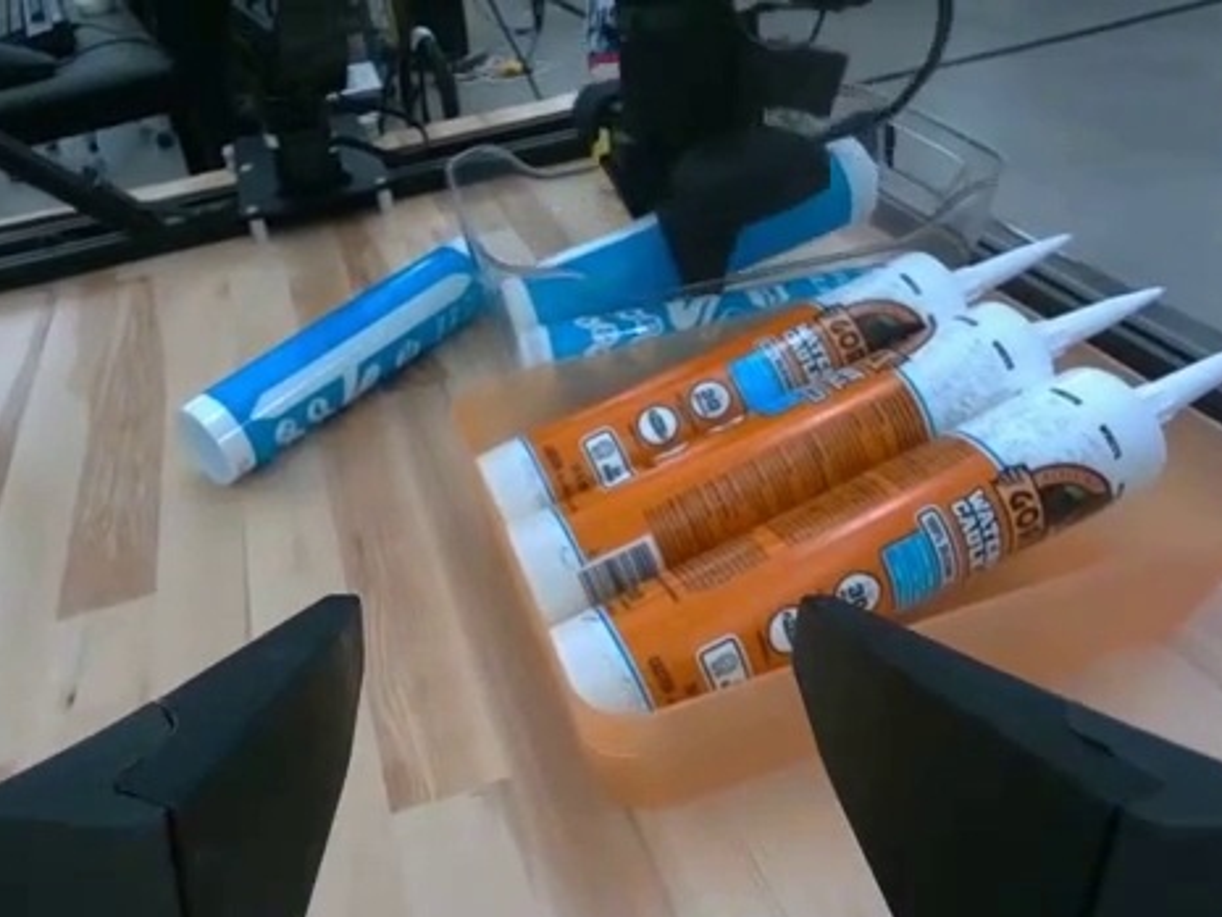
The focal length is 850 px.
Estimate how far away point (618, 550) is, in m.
0.309
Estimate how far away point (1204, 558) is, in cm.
26.5
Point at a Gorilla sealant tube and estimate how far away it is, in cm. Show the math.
Pixel: (1057, 450)
Opposite edges: (896, 458), (957, 581)
Span in pixels = √((957 - 896)² + (581 - 458)²) = 137 px
Physical span ≈ 4.5 cm
Distance from the camera = focal length × physical span / span in pixels = 850 × 4.5 / 137 = 27.9 cm
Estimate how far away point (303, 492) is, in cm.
44.4
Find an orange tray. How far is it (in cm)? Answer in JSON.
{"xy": [1105, 589], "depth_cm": 25.9}
